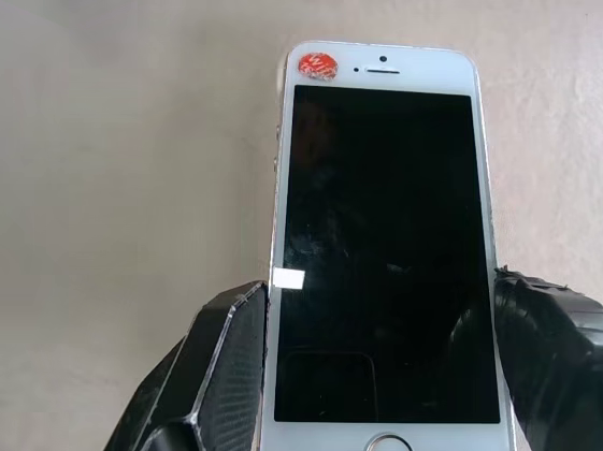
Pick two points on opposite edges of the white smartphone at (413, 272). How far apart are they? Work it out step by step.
Physical span ≈ 5.5 cm
Endpoints: (271, 272), (493, 272)
Span in the image = 493 − 271 = 222 px
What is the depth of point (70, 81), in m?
0.125
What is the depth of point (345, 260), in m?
0.104
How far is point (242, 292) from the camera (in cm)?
9.0
